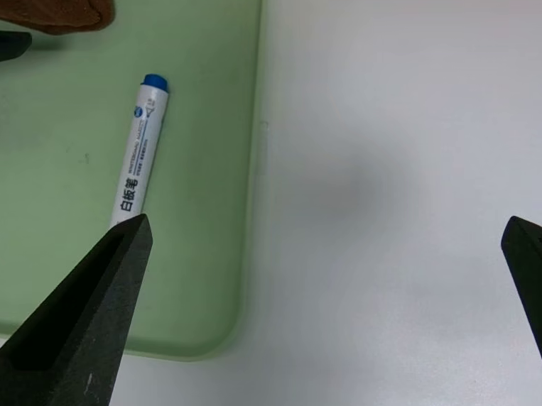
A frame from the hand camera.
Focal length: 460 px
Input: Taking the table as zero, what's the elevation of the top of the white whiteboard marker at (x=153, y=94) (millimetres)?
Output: roughly 19 millimeters
